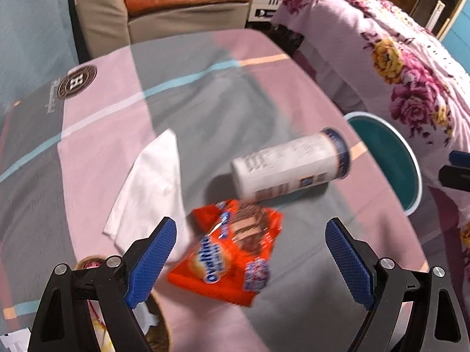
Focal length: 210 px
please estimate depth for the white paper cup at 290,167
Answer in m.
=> About 0.173 meters from the camera.
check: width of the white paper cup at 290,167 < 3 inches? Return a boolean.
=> True
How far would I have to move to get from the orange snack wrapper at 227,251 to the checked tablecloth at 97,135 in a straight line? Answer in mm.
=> I'd say 206 millimeters.
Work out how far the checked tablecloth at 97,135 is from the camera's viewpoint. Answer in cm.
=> I'd estimate 20.0 centimeters.
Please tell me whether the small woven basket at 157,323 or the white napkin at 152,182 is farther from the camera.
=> I'd go with the white napkin.
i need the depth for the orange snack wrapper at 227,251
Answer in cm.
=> About 13.1 centimeters from the camera.
